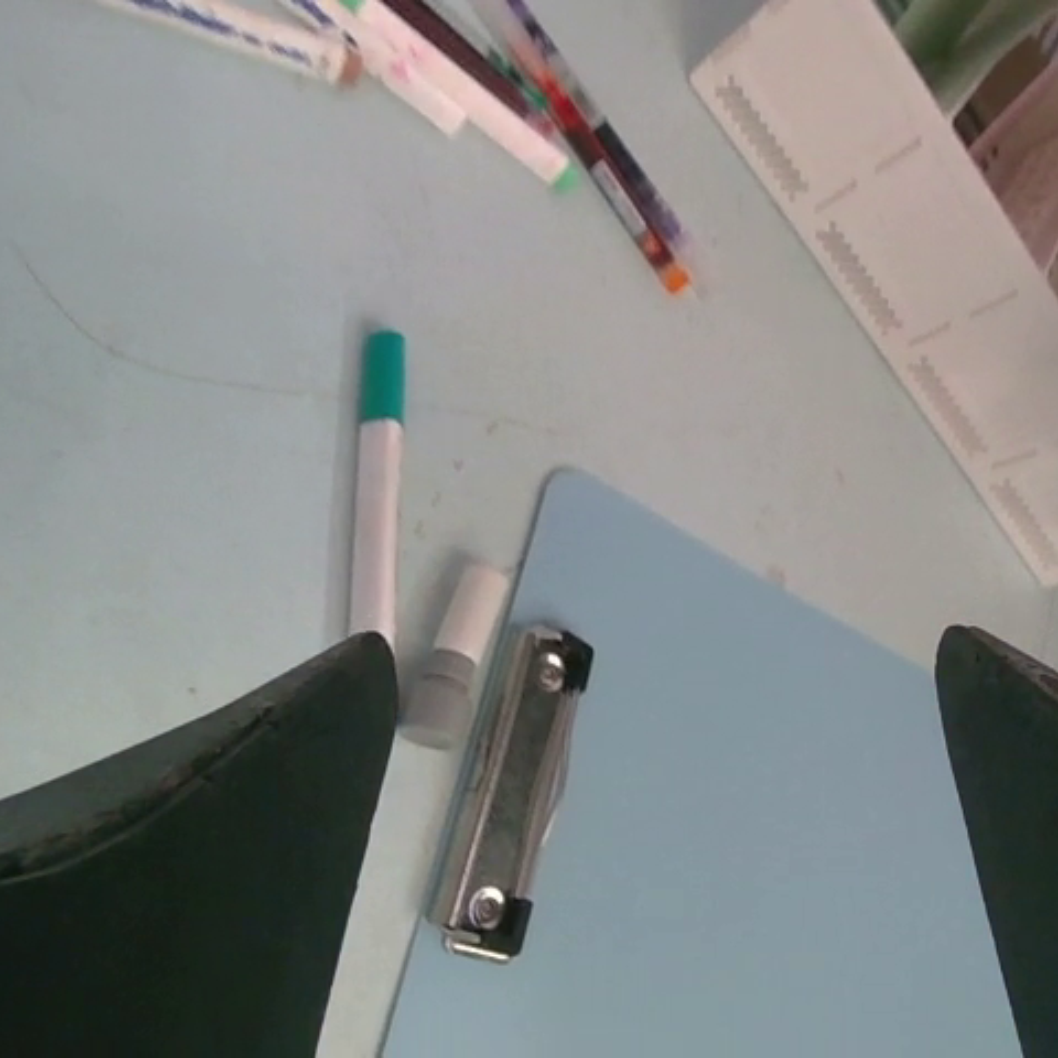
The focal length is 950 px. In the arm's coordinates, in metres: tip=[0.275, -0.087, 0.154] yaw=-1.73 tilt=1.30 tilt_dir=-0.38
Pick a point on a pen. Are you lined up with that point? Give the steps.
Pen: pixel (382, 358)
Where the gripper would land, going straight down: (325, 742)
Error right in the image ≈ 0.001 m
Error up in the image ≈ 0.117 m
Image right, in the arm's axes = (cos(yaw), sin(yaw)) = (cos(-1.73), sin(-1.73)) = (-0.159, -0.987)
Image up, in the arm's axes = (-sin(yaw), cos(yaw)) = (0.987, -0.159)
Move = error right * image right + error up * image up = 0.001 * (-0.159, -0.987) + 0.117 * (0.987, -0.159) = (0.115, -0.020) m
New position = tip + move = (0.275, -0.087) + (0.115, -0.020) = (0.390, -0.107) m
Length of the move = sqrt(0.115^2 + (-0.020)^2) = 0.117 m
Lined up (within 0.02 m)? 0.117 >= 0.02, so no
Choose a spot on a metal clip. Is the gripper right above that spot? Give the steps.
Metal clip: pixel (519, 761)
Where the gripper would land, going straight down: (325, 742)
Error right in the image ≈ 0.058 m
Error up in the image ≈ -0.001 m
Image right, in the arm's axes = (cos(yaw), sin(yaw)) = (cos(-1.73), sin(-1.73)) = (-0.159, -0.987)
Image up, in the arm's axes = (-sin(yaw), cos(yaw)) = (0.987, -0.159)
Move = error right * image right + error up * image up = 0.058 * (-0.159, -0.987) + (-0.001) * (0.987, -0.159) = (-0.010, -0.057) m
New position = tip + move = (0.275, -0.087) + (-0.010, -0.057) = (0.265, -0.144) m
Length of the move = sqrt((-0.010)^2 + (-0.057)^2) = 0.058 m
Lined up (within 0.02 m)? 0.058 >= 0.02, so no
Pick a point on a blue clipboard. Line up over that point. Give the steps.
Blue clipboard: pixel (759, 924)
Where the gripper would land, going straight down: (325, 742)
Error right in the image ≈ 0.164 m
Error up in the image ≈ -0.051 m
Image right, in the arm's axes = (cos(yaw), sin(yaw)) = (cos(-1.73), sin(-1.73)) = (-0.159, -0.987)
Image up, in the arm's axes = (-sin(yaw), cos(yaw)) = (0.987, -0.159)
Move = error right * image right + error up * image up = 0.164 * (-0.159, -0.987) + (-0.051) * (0.987, -0.159) = (-0.076, -0.154) m
New position = tip + move = (0.275, -0.087) + (-0.076, -0.154) = (0.199, -0.241) m
Length of the move = sqrt((-0.076)^2 + (-0.154)^2) = 0.172 m
Lined up already (within 0.02 m)? 0.172 >= 0.02, so no
